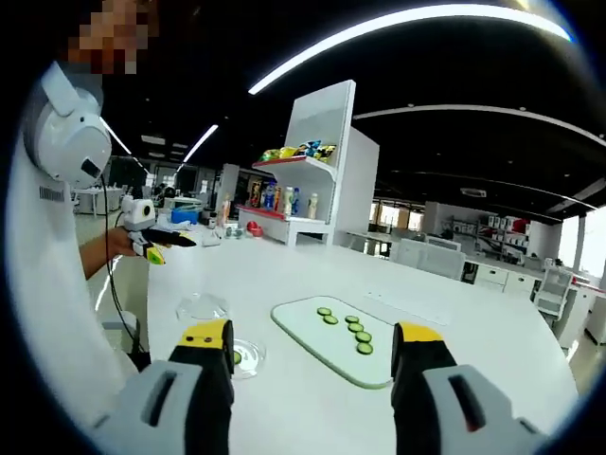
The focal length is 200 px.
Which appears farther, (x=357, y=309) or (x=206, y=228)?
(x=206, y=228)

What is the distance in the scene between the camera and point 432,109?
2046mm

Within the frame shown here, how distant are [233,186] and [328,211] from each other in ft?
19.92

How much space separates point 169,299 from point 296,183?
1362 mm

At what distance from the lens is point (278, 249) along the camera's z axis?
1.01 m

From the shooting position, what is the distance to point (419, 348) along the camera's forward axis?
7.0 cm

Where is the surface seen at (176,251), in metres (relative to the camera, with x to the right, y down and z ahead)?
(-0.531, 0.089, 0.627)

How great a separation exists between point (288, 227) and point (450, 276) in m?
0.97

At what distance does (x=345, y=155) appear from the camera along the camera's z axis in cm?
136.1

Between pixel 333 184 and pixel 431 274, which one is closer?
pixel 431 274

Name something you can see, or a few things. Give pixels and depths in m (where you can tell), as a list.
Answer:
- lid (202,305): 0.350 m
- person (119,243)
- shelf (281,217): 1.147 m
- dish (248,355): 0.247 m

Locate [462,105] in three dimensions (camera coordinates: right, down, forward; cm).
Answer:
(193.0, -160.8, 170.3)

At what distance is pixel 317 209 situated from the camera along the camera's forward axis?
142.7 cm

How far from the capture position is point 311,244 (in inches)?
52.79

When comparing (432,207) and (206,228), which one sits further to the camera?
(432,207)

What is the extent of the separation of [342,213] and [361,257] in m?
2.02

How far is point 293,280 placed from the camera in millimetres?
621

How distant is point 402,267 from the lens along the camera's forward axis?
103.2 centimetres
